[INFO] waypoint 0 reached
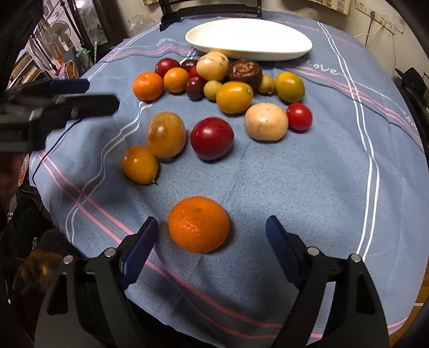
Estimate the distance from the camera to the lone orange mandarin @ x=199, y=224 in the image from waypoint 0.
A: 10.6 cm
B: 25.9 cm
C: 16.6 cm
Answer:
A
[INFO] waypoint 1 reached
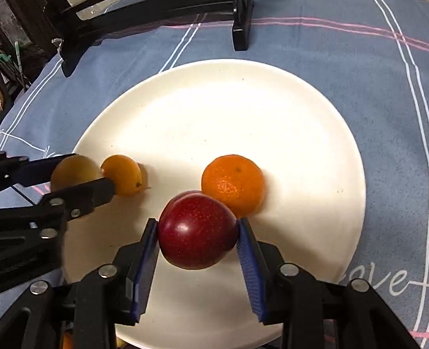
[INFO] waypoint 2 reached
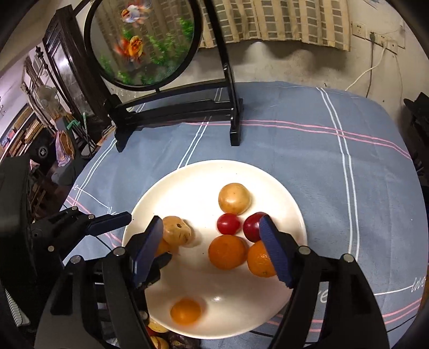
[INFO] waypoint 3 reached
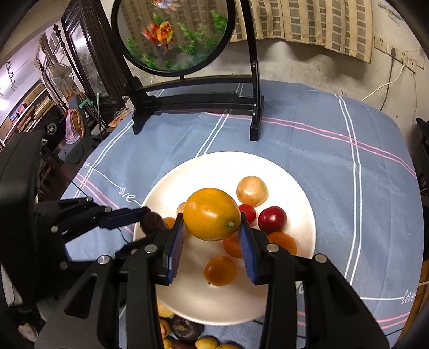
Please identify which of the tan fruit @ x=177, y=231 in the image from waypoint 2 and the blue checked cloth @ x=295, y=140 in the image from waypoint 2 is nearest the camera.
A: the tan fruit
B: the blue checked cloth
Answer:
A
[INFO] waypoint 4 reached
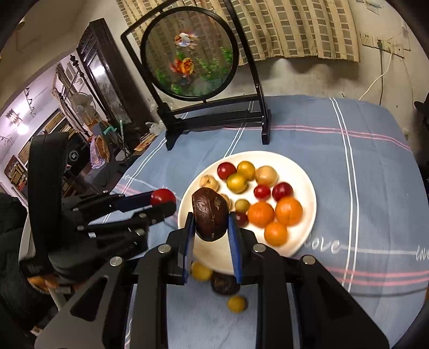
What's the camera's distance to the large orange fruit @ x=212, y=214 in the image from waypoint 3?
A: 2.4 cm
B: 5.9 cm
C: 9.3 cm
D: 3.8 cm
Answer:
C
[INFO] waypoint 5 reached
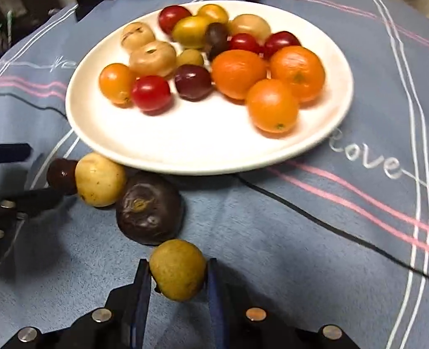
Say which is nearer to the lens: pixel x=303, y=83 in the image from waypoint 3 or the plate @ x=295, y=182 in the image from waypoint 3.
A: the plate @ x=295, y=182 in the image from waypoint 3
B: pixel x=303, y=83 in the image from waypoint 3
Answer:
A
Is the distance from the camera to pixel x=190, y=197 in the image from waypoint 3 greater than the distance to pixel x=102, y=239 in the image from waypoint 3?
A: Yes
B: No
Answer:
B
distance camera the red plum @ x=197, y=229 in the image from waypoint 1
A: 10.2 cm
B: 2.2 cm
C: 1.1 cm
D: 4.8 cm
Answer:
A
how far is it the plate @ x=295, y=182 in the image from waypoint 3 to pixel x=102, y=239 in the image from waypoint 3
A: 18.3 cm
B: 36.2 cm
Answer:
B
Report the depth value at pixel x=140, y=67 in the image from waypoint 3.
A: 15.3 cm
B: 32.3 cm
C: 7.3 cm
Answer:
B
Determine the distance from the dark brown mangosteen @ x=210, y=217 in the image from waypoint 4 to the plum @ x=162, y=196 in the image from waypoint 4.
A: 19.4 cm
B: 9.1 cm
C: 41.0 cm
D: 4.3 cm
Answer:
B
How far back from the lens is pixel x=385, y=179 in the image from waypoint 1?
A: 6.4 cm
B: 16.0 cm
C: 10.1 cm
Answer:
B
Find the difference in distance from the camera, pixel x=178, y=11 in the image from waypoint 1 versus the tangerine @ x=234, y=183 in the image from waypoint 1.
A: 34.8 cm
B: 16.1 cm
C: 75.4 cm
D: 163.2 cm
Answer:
B
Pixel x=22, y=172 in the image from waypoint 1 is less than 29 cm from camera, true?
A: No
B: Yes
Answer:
B
